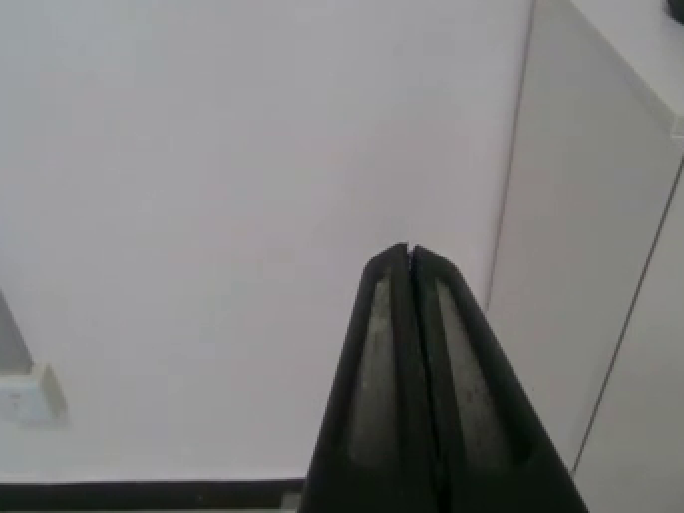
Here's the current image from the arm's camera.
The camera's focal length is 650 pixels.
Operator: distance from camera to pixel (306,416)?
Robot: 35.5 inches
Operator: distance from camera to pixel (198,6)?
Robot: 23.9 inches
Operator: distance from camera to pixel (232,202)?
Robot: 28.1 inches
Operator: distance from camera to pixel (154,96)?
Robot: 25.6 inches
Operator: distance from camera to pixel (473,240)?
Robot: 29.2 inches
Operator: distance from camera to pixel (517,116)?
Robot: 25.7 inches
Operator: From where this photo was taken, how far away is pixel (677,248)?
Robot: 14.8 inches
Operator: How far is pixel (232,202) from pixel (154,96)?
Robot: 5.3 inches
